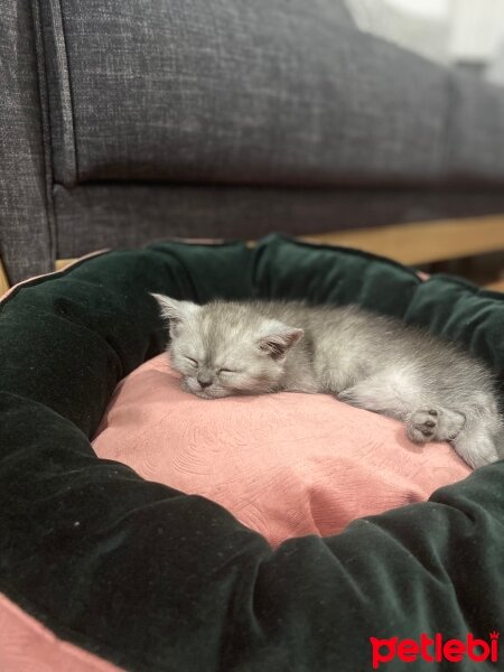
**Question:** Depth reading at the pink cushion at pixel (271,453), in meters? No need to be exact. Leave out the unit.
**Answer:** 0.60

